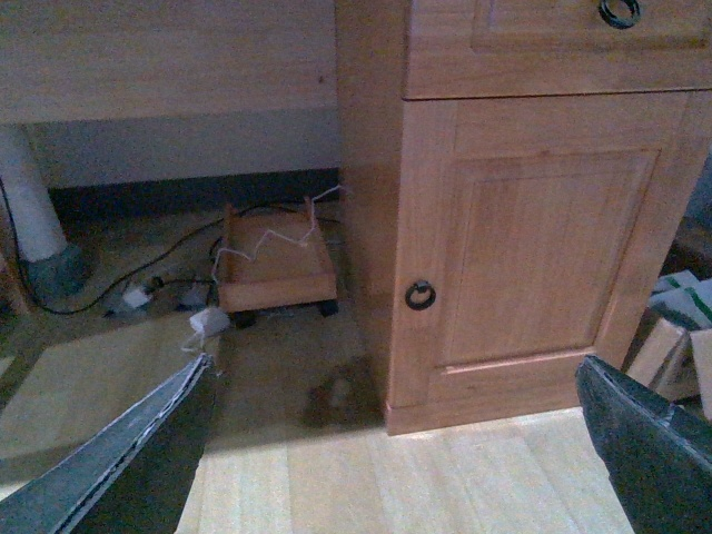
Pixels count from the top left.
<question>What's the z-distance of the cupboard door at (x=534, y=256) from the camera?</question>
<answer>~23.1 inches.</answer>
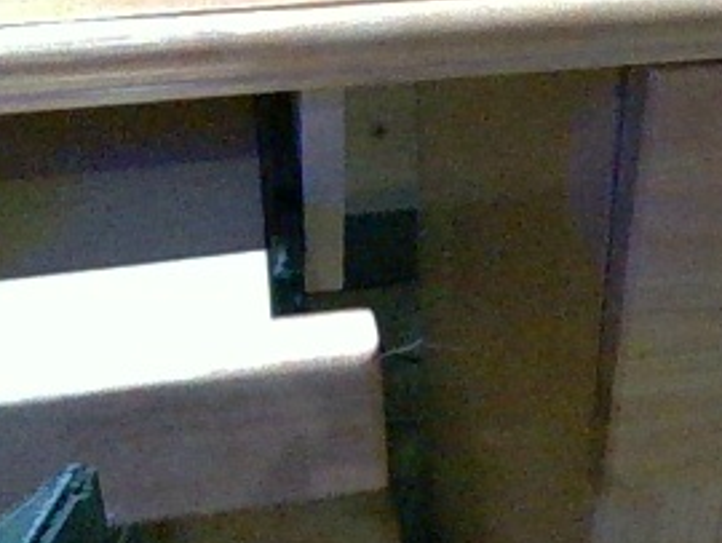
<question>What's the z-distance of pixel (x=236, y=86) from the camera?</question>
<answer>~11.8 inches.</answer>
